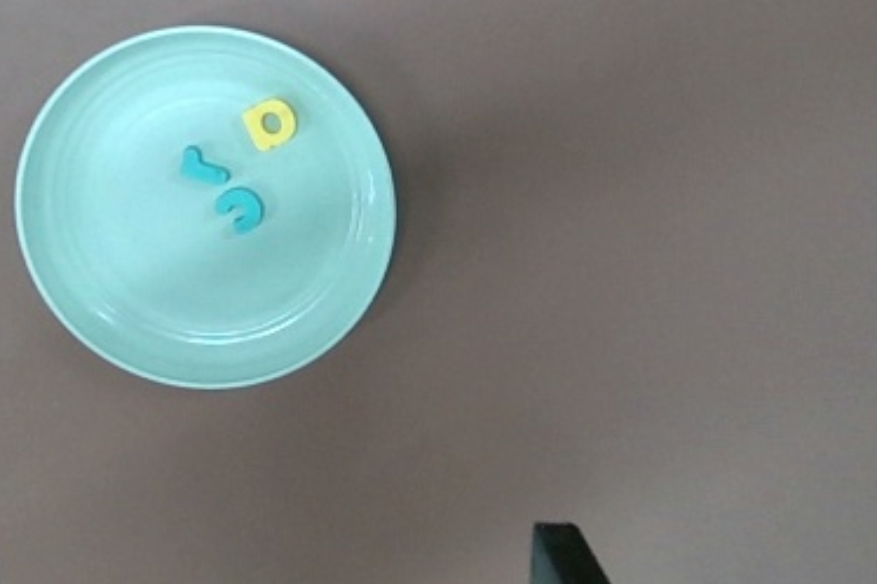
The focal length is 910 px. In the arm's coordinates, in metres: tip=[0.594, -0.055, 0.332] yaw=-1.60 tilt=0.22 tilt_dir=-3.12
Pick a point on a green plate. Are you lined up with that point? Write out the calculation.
Green plate: at (214, 266)
Going straight down, the gripper lands at: (295, 131)
Error right in the picture ≈ -0.047 m
Error up in the picture ≈ -0.075 m
Picture right, in the arm's axes = (cos(yaw), sin(yaw)) = (cos(-1.60), sin(-1.60)) = (-0.029, -1.000)
Picture up, in the arm's axes = (-sin(yaw), cos(yaw)) = (1.000, -0.029)
Move = error right · picture right + error up · picture up = -0.047 · (-0.029, -1.000) + (-0.075) · (1.000, -0.029) = (-0.074, 0.049) m
Target = tip + move = (0.594, -0.055) + (-0.074, 0.049) = (0.520, -0.006) m
Distance to move = √((-0.074)² + 0.049²) = 0.089 m
Lined up (within 0.02 m)? 0.089 ≥ 0.02, so no
